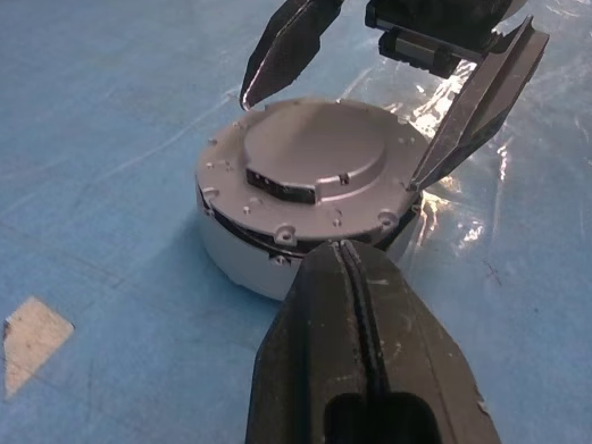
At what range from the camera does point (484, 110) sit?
0.141 m

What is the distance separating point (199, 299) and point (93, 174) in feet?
0.320

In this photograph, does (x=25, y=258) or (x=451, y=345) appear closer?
(x=451, y=345)

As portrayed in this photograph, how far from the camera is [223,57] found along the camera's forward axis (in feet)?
1.093

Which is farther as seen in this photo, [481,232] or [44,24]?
[44,24]

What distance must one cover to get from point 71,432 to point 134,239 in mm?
83

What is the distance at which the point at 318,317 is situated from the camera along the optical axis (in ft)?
0.229

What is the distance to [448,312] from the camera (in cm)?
18.4

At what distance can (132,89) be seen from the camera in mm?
286

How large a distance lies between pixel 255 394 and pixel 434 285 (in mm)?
146

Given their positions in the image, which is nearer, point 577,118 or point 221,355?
point 221,355

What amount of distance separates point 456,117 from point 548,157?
17.6cm

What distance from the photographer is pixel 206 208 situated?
0.162m

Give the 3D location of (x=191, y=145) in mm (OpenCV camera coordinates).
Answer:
(-59, -43, 250)

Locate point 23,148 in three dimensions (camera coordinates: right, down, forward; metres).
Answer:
(-0.147, -0.040, 0.233)

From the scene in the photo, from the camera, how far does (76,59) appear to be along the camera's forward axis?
1.012ft

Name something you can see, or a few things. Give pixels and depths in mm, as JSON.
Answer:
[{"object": "motor housing", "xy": [238, 258], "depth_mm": 161}]

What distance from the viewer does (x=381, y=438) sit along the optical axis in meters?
0.063
